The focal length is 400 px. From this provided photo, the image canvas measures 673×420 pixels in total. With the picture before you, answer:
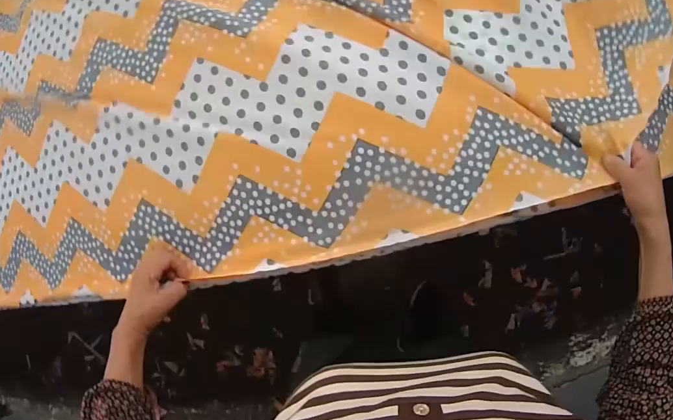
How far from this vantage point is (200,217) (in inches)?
19.80

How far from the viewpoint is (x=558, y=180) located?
427 millimetres

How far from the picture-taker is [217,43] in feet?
1.562

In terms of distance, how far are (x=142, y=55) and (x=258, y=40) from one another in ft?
0.599

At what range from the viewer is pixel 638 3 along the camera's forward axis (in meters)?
0.396

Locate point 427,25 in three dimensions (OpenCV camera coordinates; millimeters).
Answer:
(123, -243, 480)

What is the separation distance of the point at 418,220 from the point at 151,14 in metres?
0.473

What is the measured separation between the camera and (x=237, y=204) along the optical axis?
1.616ft

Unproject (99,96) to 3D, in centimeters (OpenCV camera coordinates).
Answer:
(-35.8, -16.8, 51.1)

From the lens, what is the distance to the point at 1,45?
1.895 feet

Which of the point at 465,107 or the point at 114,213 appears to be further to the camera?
the point at 114,213

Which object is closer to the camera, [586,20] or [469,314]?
[586,20]

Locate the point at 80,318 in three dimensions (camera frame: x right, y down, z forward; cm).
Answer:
(-101.5, 45.1, 131.8)

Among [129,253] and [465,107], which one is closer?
[465,107]

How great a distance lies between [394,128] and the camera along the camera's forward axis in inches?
17.99

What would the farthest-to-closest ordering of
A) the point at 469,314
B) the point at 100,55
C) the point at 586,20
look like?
the point at 469,314
the point at 100,55
the point at 586,20

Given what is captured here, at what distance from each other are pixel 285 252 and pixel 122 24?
424 millimetres

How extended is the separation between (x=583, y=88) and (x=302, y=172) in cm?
39.4

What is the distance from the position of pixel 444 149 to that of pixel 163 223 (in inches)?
14.84

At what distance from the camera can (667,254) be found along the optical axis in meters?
0.342

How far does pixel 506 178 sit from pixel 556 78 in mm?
166

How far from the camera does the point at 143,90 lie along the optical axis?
1.632ft

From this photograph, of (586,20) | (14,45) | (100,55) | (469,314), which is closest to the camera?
(586,20)
